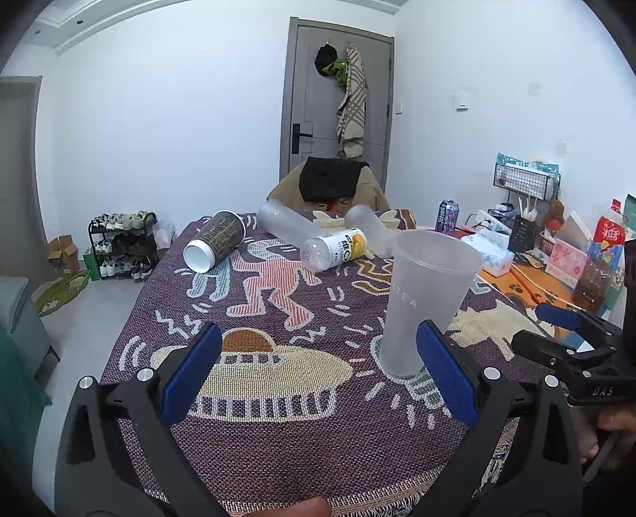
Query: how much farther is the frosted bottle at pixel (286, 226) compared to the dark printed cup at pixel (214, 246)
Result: 12.5 centimeters
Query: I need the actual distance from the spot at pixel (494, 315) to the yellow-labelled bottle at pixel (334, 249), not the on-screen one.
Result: 31.8 centimeters
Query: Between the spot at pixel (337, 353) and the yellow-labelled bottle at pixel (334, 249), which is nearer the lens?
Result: the spot at pixel (337, 353)
